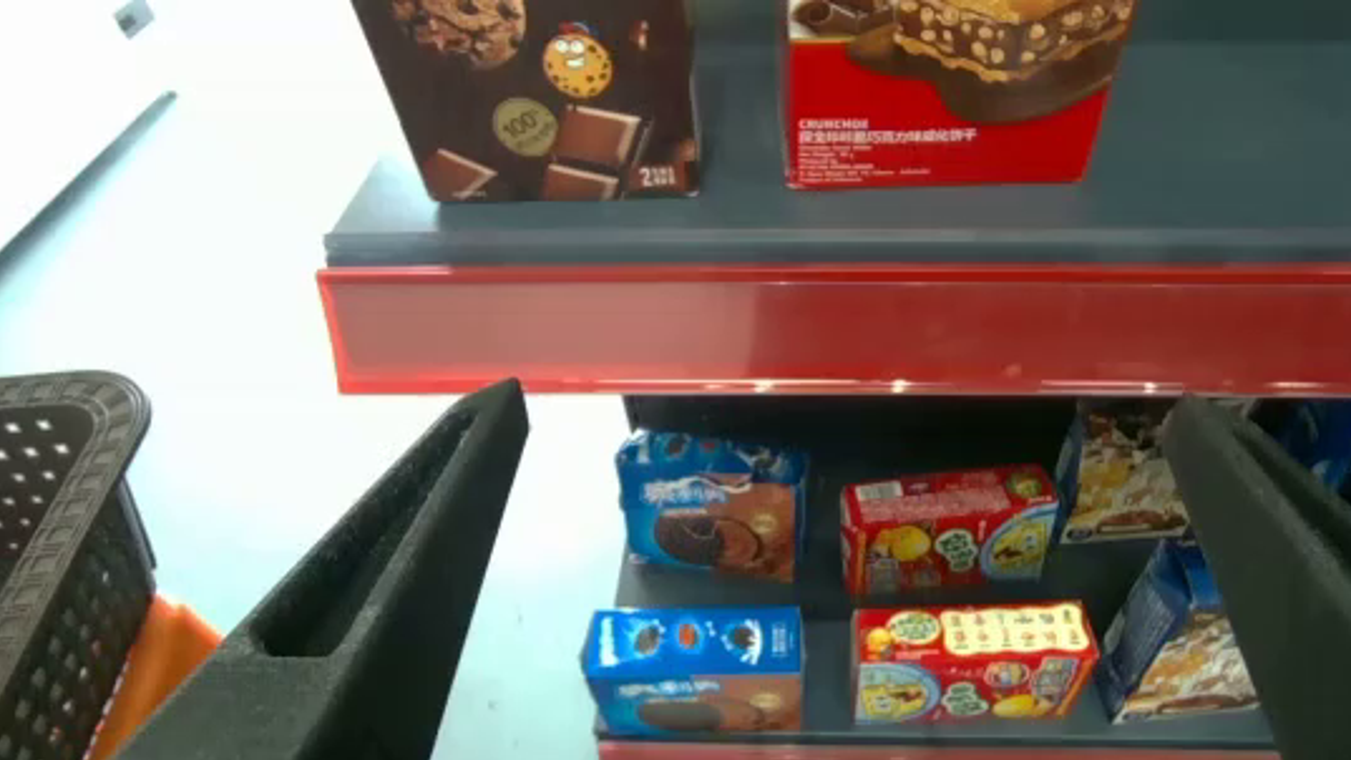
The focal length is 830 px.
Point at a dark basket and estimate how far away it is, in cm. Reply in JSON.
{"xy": [61, 424], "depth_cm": 29.0}
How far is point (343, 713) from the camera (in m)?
0.076
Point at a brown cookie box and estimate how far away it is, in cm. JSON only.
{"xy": [537, 84], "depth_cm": 23.0}
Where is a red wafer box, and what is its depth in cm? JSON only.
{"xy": [944, 89], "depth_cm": 23.7}
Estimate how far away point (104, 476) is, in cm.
26.5
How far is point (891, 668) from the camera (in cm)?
49.4
